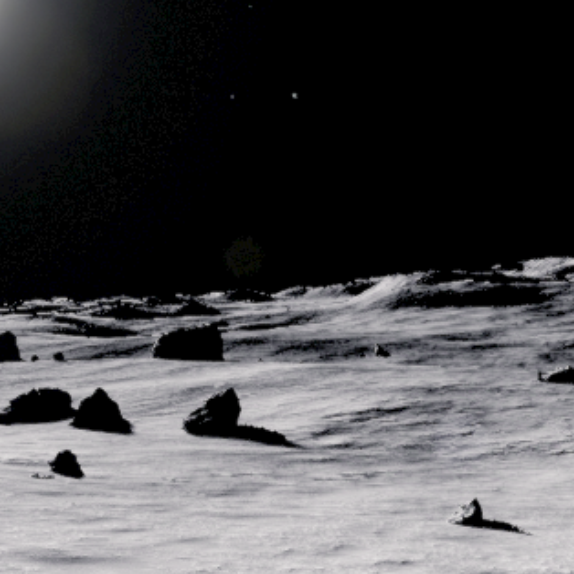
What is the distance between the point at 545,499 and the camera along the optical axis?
536 inches

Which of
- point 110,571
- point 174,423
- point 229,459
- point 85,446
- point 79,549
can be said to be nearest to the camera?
point 110,571

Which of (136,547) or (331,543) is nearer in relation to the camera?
(136,547)

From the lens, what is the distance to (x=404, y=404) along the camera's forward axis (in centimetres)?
3457

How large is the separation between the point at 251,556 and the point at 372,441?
707 inches

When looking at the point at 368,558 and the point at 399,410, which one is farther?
the point at 399,410

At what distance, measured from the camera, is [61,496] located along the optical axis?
39.0 feet

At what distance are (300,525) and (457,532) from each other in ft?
9.01

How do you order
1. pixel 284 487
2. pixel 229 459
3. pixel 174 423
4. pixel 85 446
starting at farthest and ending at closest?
pixel 174 423
pixel 85 446
pixel 229 459
pixel 284 487

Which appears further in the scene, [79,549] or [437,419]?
[437,419]

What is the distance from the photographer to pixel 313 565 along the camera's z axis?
23.1 ft

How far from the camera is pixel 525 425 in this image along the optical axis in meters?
26.6

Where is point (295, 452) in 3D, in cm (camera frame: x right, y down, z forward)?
(38, 657, 2208)

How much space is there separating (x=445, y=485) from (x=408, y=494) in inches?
80.9

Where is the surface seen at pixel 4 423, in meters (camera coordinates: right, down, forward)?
(-19.08, 9.72, 41.04)

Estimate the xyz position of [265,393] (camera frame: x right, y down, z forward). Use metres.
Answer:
(-1.43, 8.48, 43.88)

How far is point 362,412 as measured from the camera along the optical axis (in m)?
32.9

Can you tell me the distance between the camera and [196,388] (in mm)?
52262

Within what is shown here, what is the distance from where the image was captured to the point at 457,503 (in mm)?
13078

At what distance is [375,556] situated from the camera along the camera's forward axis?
7658 mm

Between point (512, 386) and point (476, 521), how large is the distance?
33788mm

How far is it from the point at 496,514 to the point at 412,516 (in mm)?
2043

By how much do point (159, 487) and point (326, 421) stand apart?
56.1 feet
